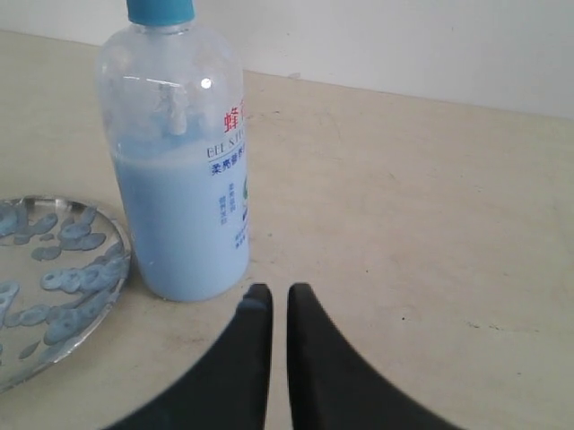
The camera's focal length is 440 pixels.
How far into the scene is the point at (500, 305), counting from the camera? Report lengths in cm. 31.7 centimetres
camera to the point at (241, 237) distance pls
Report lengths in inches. 12.2 inches
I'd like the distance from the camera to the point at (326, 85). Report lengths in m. 0.634 metres
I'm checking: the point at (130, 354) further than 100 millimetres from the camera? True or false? true
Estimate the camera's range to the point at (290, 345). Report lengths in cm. 9.8 centimetres
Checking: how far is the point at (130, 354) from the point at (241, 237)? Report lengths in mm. 103 millimetres
